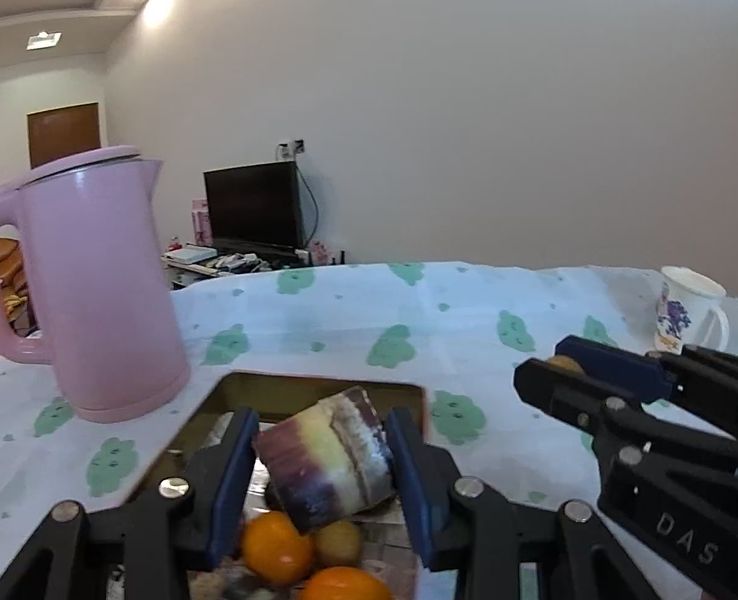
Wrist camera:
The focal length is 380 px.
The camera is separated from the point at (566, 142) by 44.2in.
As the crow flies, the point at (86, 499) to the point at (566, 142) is 58.4in.
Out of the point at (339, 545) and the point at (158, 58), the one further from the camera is the point at (158, 58).
